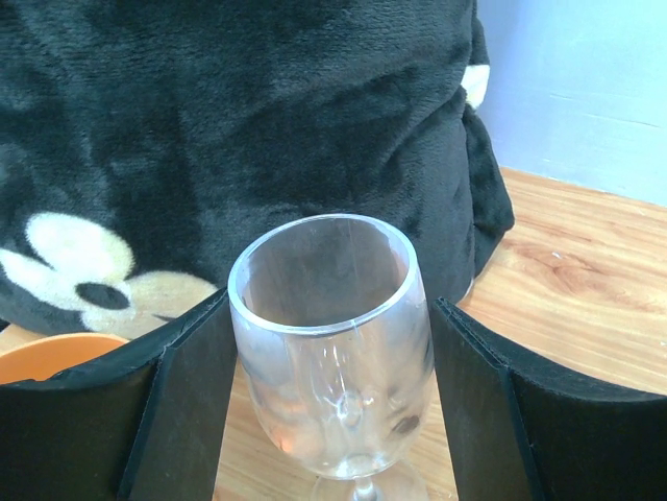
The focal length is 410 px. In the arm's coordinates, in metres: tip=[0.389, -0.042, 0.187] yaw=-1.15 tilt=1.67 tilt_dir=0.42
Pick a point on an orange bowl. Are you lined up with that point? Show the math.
Orange bowl: pixel (40, 359)
Where the gripper would land if lowered vertically: (330, 467)
Offset right in the picture ≈ -0.109 m
Offset up in the picture ≈ -0.017 m (measured in the arm's xy plane; from this camera angle, the point appears above the landing spot)
Picture right, in the arm's axes = (cos(yaw), sin(yaw)) = (cos(-1.15), sin(-1.15)) = (0.408, -0.913)
Picture up, in the arm's axes = (-sin(yaw), cos(yaw)) = (0.913, 0.408)
Move = offset right × picture right + offset up × picture up = -0.109 × (0.408, -0.913) + (-0.017) × (0.913, 0.408) = (-0.060, 0.093) m
New position = tip + move = (0.389, -0.042) + (-0.060, 0.093) = (0.329, 0.051) m
Distance to move = √((-0.060)² + 0.093²) = 0.111 m
Lined up (within 0.02 m)? 0.111 ≥ 0.02, so no
